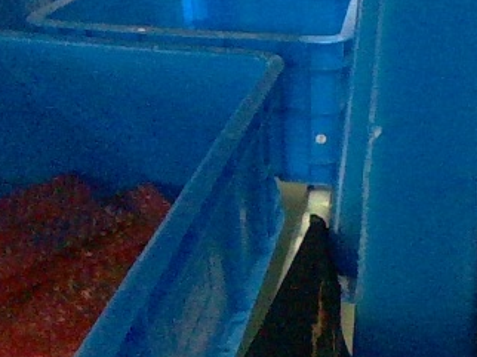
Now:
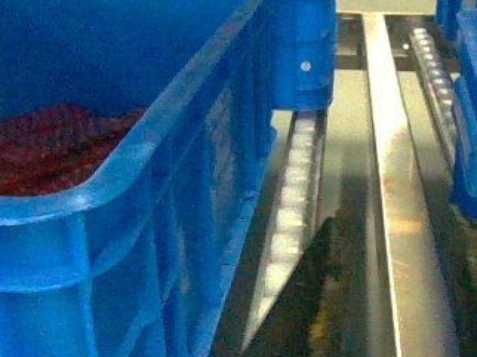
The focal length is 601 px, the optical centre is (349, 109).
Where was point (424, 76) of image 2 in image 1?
hidden
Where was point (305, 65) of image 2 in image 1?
[321, 138]
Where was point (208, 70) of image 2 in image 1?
[150, 284]
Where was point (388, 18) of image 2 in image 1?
hidden
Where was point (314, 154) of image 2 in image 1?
hidden
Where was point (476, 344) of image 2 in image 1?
on the gripper
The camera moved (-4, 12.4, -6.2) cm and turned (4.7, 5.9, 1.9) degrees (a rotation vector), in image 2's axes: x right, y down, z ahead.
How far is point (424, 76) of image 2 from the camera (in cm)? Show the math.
Match in image 1: hidden, so can't triangulate
Depth by eye ≈ 85.1 cm
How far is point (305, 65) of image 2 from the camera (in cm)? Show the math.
Match in image 1: (321, 138)
Lens distortion: small
With the camera's turn undone = (321, 138) rotated by (-4.7, -5.9, -1.9) degrees = (260, 190)
Disparity in y = 190 − 65 = 125 px
Pixels from centre = 190 − 109 = 81 px
Depth = (focal length × move down − pixels from centre × move ahead) / disparity = (601 × 12.4 − 81 × (-6.2)) / 125 = (7452.4 − (-502.2)) / 125 = 7954.6 / 125 = 63.6 cm
